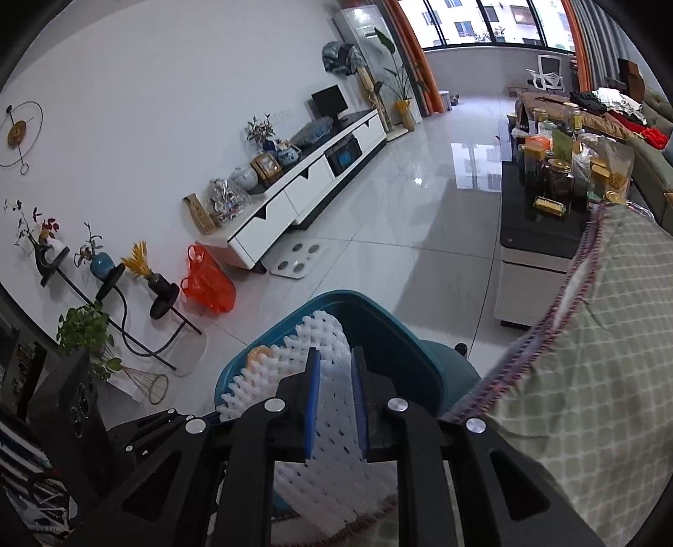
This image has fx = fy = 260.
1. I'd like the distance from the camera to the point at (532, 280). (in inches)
20.8
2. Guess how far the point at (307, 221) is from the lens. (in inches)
67.9
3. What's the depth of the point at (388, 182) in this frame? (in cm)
176.3
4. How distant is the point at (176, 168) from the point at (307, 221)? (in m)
0.954
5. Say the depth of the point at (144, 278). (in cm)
120.0
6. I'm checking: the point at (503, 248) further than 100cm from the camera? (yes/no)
no
